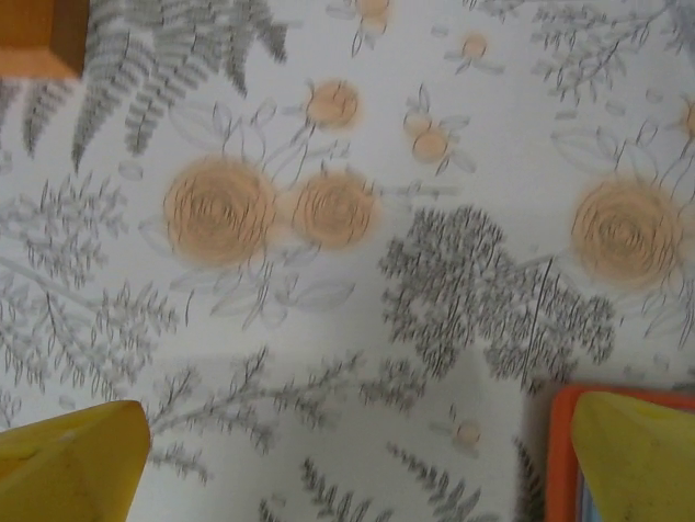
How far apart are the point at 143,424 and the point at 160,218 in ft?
0.270

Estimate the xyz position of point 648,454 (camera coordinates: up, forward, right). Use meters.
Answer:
(-0.032, 0.070, 0.050)

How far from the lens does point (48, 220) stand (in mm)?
154

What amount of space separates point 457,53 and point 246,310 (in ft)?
0.407

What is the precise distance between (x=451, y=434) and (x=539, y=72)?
13.7 cm

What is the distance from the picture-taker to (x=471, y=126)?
0.157 meters

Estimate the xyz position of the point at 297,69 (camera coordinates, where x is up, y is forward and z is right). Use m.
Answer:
(0.072, 0.160, -0.019)

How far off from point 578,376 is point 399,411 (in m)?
0.064

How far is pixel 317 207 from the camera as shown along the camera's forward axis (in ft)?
0.507

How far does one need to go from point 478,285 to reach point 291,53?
111mm

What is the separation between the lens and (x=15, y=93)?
6.29 inches

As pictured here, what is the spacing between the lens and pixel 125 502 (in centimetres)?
8.7

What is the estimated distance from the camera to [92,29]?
16.2 cm

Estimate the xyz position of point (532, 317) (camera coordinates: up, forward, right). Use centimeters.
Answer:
(-2.0, 15.0, 6.5)

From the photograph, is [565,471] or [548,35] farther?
[548,35]

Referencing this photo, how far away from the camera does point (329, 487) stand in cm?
14.4

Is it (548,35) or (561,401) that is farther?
(548,35)

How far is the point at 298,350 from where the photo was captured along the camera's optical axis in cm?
14.9

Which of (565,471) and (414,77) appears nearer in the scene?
(565,471)

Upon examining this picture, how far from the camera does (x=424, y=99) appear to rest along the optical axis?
15.9 cm

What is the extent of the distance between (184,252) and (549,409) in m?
0.139
